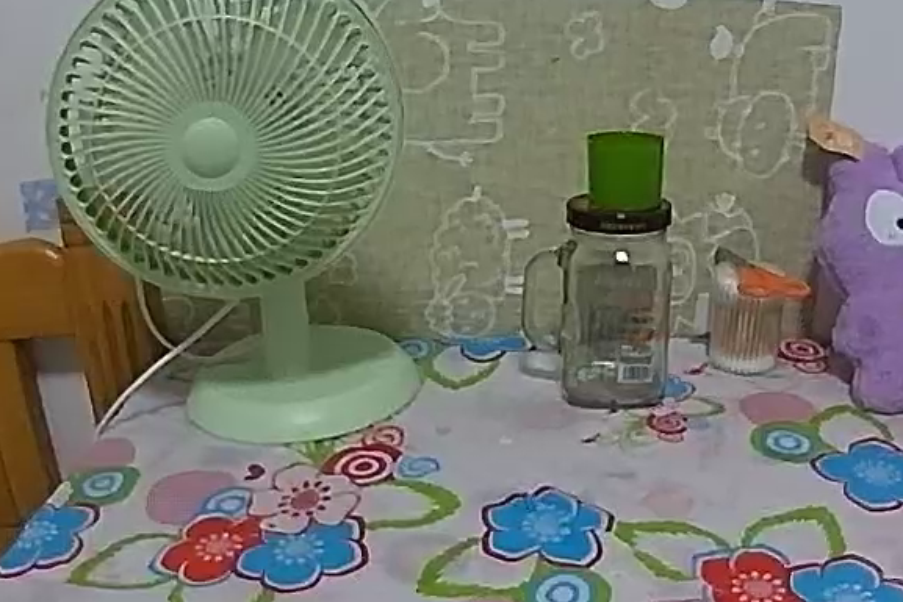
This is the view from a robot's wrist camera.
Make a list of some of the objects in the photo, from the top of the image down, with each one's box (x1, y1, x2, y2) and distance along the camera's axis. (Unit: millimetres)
glass jar: [521, 194, 671, 410], 657 mm
cotton swab container: [707, 252, 809, 374], 712 mm

